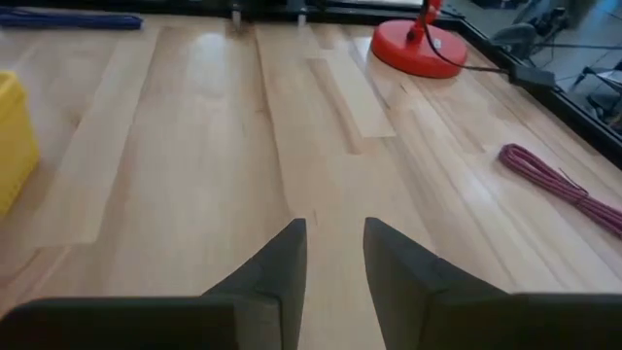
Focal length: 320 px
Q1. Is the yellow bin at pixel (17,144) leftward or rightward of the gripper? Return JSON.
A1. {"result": "left"}

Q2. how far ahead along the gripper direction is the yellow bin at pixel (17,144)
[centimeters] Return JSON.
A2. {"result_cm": 12.4}

